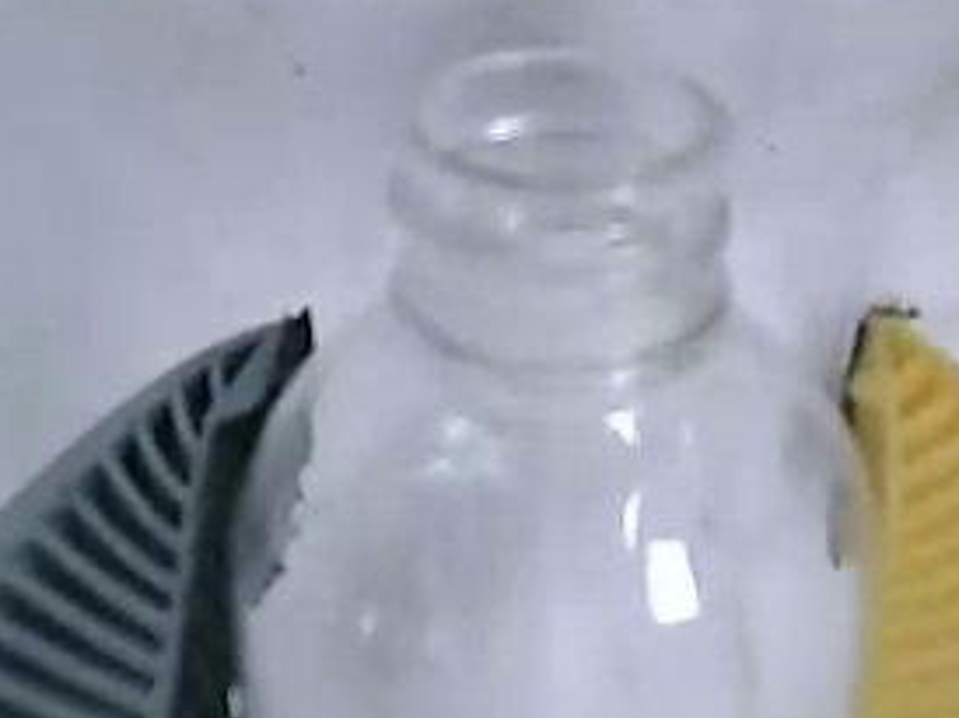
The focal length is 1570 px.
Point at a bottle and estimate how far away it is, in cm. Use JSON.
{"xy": [547, 576], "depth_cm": 10.8}
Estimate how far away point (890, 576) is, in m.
0.102
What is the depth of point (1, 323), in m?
0.157
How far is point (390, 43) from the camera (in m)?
0.154
